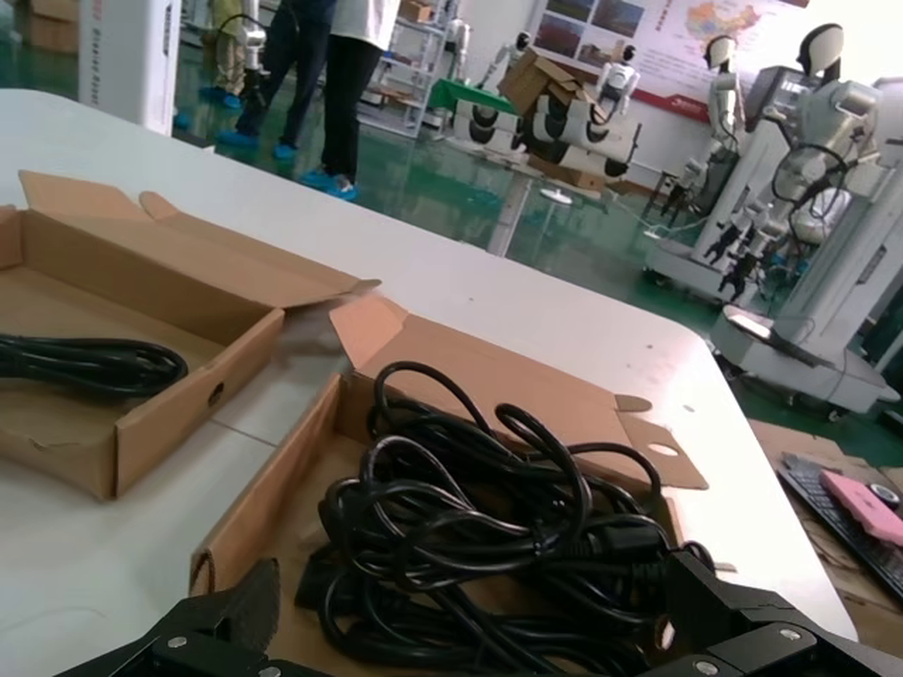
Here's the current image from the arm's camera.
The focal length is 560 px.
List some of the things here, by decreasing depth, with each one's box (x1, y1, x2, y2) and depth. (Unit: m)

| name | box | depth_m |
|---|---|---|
| metal shelving rack | [358, 0, 459, 138] | 4.102 |
| wall poster | [533, 0, 816, 121] | 4.026 |
| black power cable | [769, 142, 858, 315] | 2.088 |
| open cardboard box | [528, 155, 607, 193] | 1.618 |
| open cardboard box | [498, 49, 594, 117] | 1.606 |
| black keyboard | [777, 454, 903, 604] | 0.850 |
| open cardboard box | [0, 172, 374, 499] | 0.446 |
| black power cable | [0, 334, 189, 399] | 0.341 |
| open cardboard box | [190, 295, 705, 676] | 0.315 |
| black power cable | [296, 362, 714, 677] | 0.307 |

